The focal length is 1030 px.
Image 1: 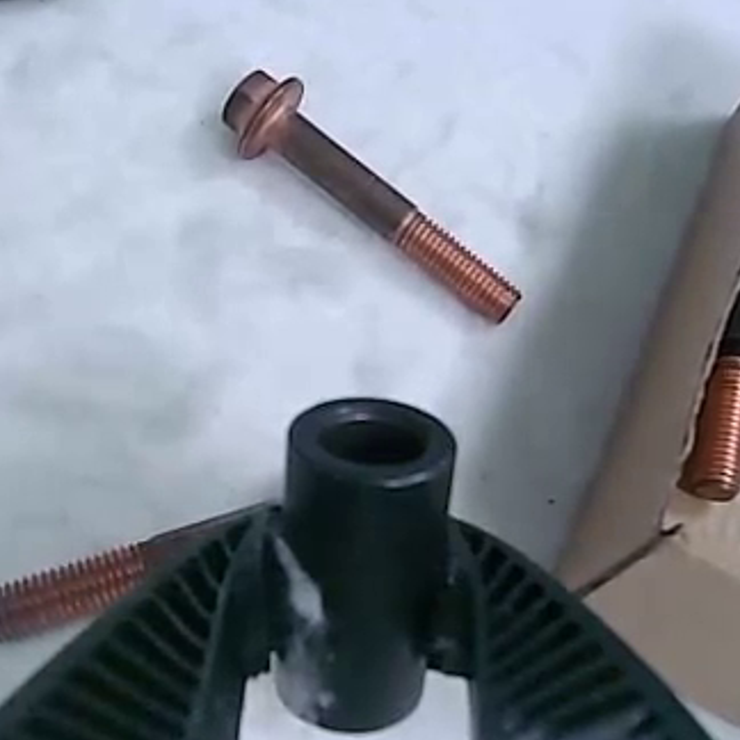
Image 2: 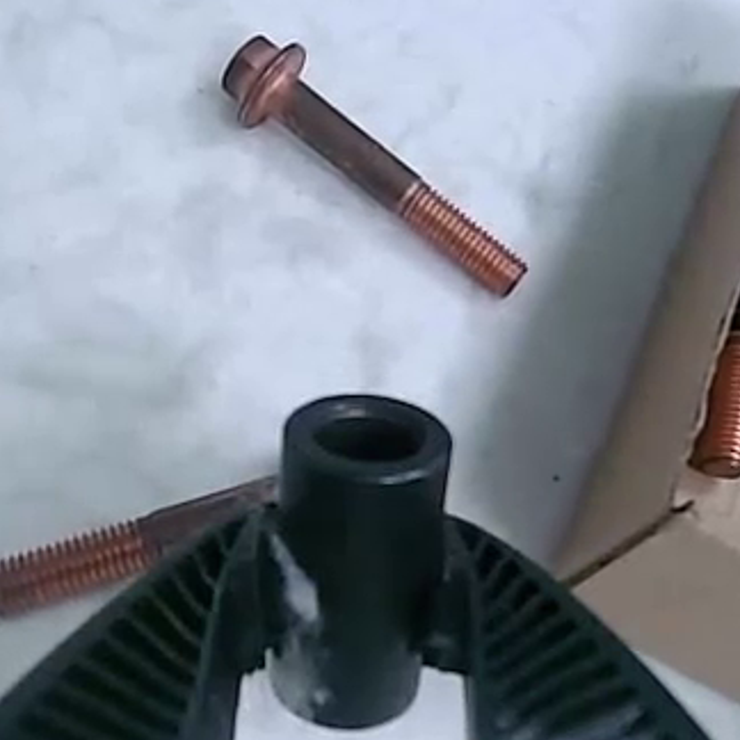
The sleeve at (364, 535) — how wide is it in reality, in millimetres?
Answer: 21
